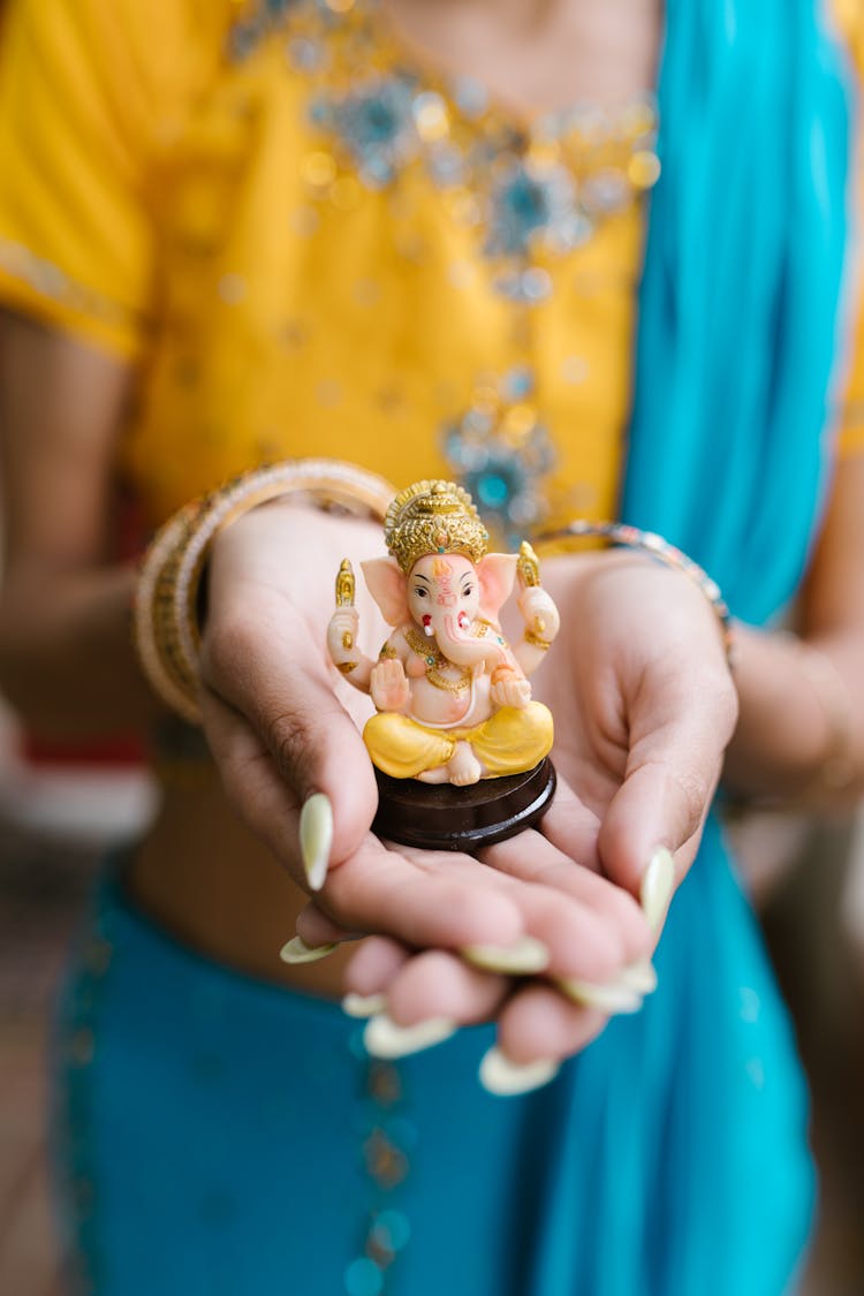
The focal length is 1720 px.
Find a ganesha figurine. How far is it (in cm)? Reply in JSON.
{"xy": [449, 675], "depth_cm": 38.6}
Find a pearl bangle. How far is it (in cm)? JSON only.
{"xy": [196, 545], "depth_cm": 41.7}
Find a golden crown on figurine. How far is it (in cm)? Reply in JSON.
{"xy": [433, 524], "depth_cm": 37.4}
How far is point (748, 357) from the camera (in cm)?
48.3
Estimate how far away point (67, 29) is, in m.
0.497
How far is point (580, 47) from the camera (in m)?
0.509
